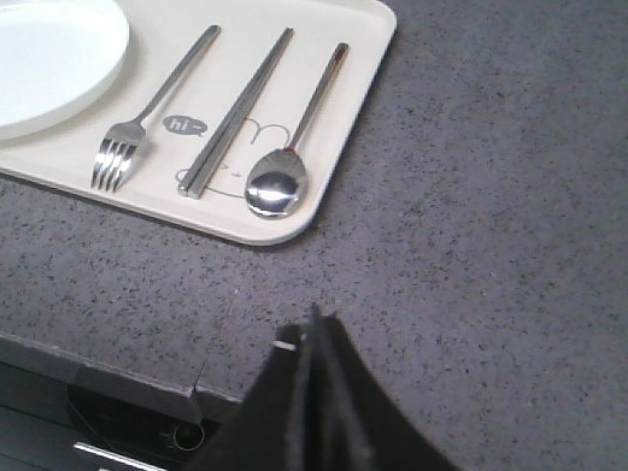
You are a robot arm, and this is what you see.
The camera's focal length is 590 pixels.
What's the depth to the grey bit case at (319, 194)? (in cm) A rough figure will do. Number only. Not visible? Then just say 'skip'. skip
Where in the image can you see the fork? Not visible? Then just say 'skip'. (123, 140)
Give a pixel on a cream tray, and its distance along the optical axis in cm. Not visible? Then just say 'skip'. (342, 21), 49 centimetres
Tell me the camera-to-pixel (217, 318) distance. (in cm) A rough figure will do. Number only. 32
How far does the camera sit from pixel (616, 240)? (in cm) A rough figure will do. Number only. 36
